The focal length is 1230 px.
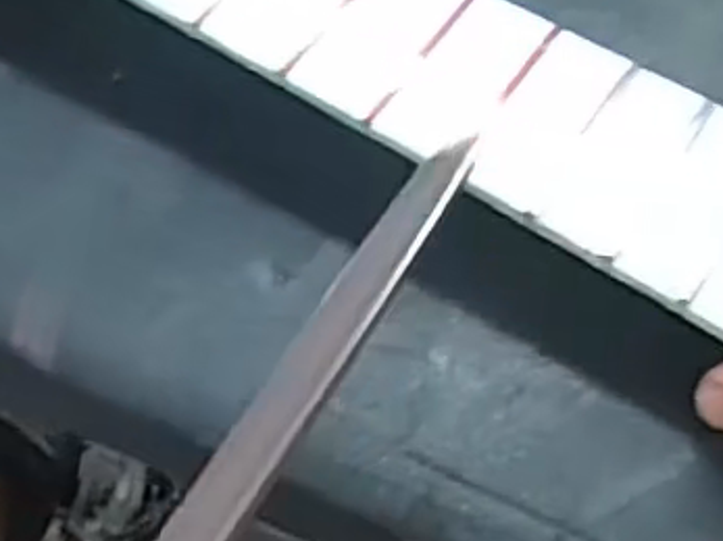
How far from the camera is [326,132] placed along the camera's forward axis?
331 millimetres

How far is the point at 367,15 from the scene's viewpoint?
0.629 metres

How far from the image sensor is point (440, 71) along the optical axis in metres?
0.588

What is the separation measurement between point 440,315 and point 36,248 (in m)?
0.116

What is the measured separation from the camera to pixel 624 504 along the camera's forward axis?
11.94 inches

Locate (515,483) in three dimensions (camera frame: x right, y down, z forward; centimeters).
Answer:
(3.9, 5.3, 30.9)

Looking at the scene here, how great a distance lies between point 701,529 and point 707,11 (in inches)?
6.53

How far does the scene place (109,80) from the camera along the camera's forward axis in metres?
0.370

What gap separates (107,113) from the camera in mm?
375

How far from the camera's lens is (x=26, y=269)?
0.363 metres

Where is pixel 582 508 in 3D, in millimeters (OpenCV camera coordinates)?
(56, 59, 304)

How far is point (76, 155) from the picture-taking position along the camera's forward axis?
1.228ft

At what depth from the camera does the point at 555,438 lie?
12.37 inches

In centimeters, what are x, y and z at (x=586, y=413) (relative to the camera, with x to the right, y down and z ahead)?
(5.9, 3.7, 31.7)
